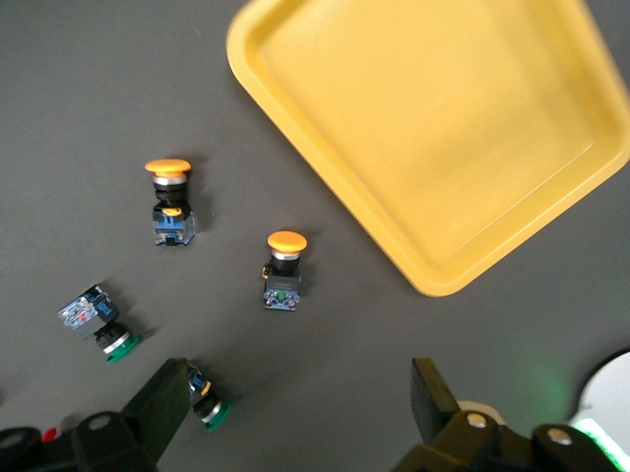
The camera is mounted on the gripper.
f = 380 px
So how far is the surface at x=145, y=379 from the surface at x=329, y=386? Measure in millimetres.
223 millimeters
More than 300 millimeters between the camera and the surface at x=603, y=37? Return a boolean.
true
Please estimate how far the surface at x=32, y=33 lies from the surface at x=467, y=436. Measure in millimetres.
429 millimeters
